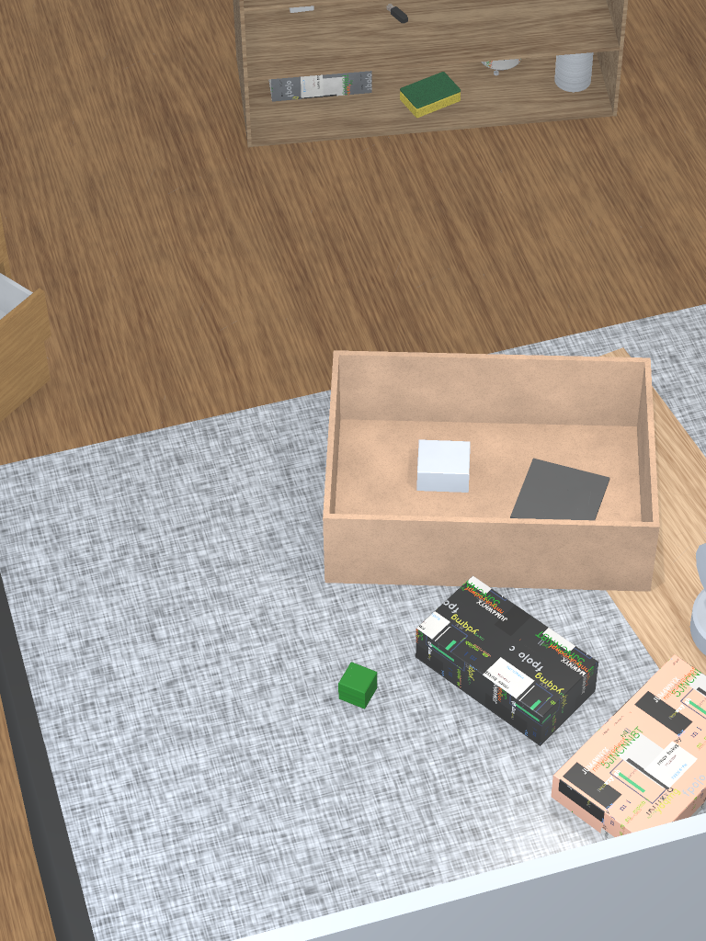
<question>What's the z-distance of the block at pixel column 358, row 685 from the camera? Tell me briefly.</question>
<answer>Looks like 2.65 meters.</answer>
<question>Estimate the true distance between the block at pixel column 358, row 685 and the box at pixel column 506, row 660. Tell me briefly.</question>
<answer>~0.17 meters</answer>
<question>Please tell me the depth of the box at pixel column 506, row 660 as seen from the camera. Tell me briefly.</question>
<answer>2.64 meters, roughly.</answer>
